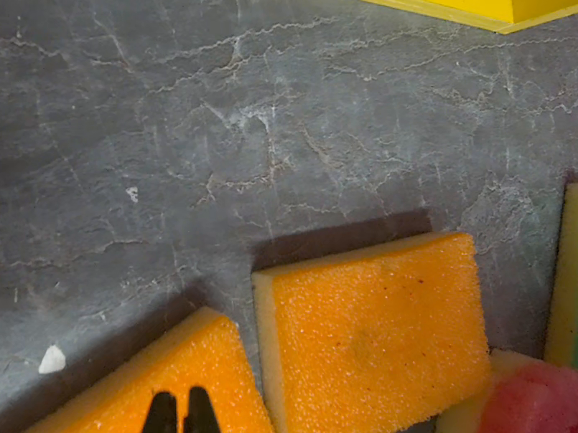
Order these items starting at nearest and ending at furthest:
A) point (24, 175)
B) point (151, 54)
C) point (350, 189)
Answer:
point (24, 175), point (151, 54), point (350, 189)

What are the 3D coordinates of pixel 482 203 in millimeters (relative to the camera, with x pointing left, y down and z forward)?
(-104, -9, 304)

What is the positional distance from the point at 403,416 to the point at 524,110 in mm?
198

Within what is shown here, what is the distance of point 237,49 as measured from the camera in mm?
203

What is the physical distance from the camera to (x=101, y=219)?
167mm

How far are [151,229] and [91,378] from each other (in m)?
0.05

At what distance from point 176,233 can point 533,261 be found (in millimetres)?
235

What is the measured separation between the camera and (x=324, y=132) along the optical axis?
23.3cm

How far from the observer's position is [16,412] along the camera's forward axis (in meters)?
0.15

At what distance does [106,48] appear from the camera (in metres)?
0.17

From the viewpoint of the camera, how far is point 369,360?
0.22m

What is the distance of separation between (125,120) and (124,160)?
14 millimetres

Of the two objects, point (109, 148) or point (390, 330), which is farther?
point (390, 330)

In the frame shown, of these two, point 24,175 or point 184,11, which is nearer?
point 24,175

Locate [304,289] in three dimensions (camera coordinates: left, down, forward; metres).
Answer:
(-0.004, 0.025, 0.200)

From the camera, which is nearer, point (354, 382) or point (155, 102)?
point (155, 102)

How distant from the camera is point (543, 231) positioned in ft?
1.12

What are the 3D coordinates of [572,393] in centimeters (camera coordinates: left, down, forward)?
(-12.6, 7.3, 27.5)

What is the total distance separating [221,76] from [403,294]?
11.9cm

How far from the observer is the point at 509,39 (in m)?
0.33

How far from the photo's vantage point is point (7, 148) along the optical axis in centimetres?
14.6

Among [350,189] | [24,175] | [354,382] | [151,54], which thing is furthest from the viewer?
[350,189]
